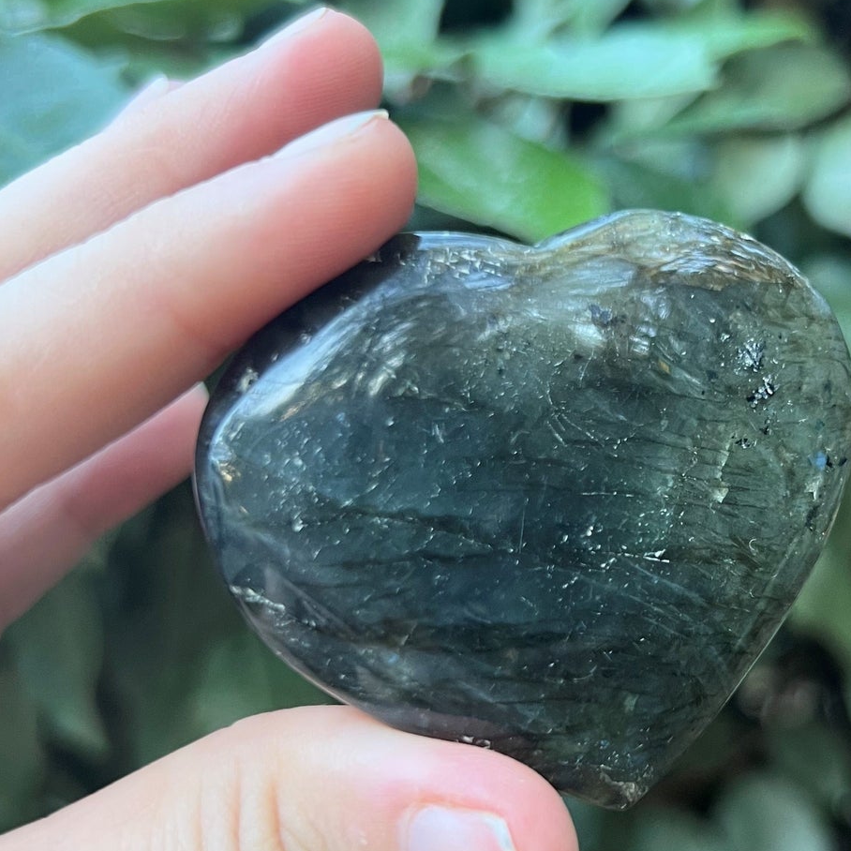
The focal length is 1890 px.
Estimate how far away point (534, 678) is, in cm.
28.1
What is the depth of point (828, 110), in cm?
35.1
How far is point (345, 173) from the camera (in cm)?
26.6
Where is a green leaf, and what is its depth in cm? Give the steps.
Position in the image: (623, 56)
Edges: (479, 75), (797, 31)
Apparent span = √((797 − 479)² + (75 − 31)²) = 321 px
Real span ≈ 5.2 cm
Distance = focal length × real span / apparent span = 1890 × 5.2 / 321 = 30.6 cm
